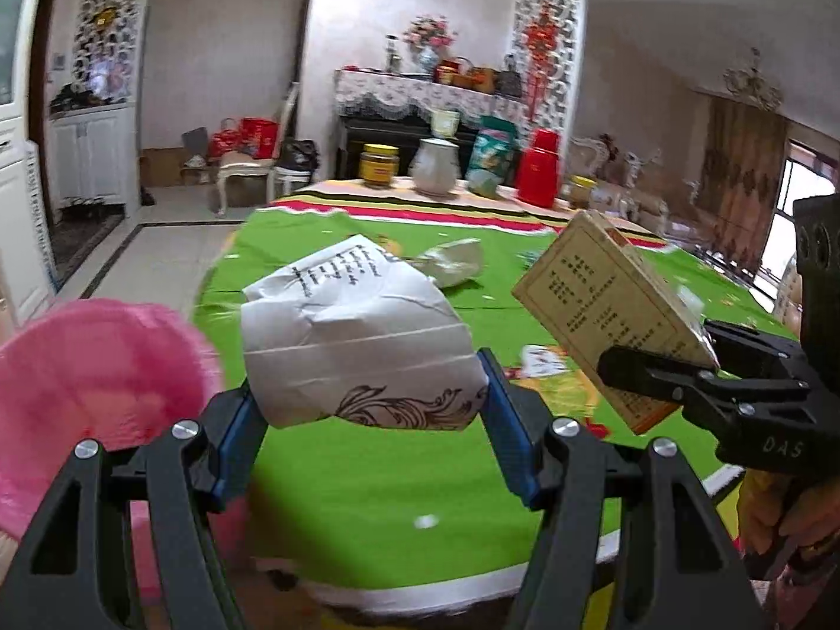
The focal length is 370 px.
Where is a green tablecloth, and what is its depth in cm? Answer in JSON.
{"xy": [378, 475], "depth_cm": 21.6}
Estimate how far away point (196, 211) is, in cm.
289.7
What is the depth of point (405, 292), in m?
0.106
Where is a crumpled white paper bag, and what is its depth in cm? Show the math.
Location: (354, 345)
Opposite edges: (240, 330), (470, 333)
Size in pixels = √((470 - 240)² + (333 - 330)²) = 230 px
True size ≈ 6.5 cm
Depth = focal length × true size / size in pixels = 370 × 6.5 / 230 = 10.5 cm
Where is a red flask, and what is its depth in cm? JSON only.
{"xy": [536, 167], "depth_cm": 100.2}
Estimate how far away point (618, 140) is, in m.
3.435
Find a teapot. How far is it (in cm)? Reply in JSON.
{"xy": [435, 167], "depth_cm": 90.4}
